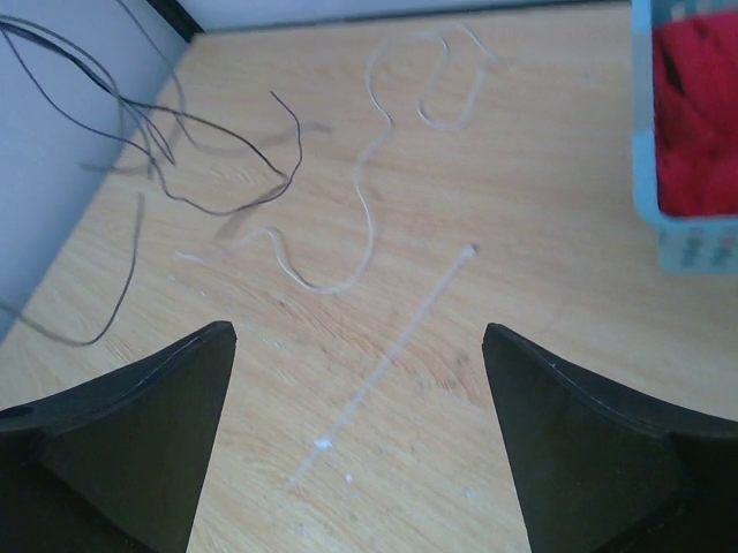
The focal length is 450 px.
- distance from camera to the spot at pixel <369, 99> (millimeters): 500
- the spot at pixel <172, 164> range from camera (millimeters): 647
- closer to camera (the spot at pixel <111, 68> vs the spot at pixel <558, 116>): spot at pixel <558, 116>
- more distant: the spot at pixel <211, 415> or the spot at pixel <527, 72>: spot at pixel <527, 72>
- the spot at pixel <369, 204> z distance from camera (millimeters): 440
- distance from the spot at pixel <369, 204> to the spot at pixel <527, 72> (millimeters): 189
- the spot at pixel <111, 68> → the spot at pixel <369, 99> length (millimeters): 516
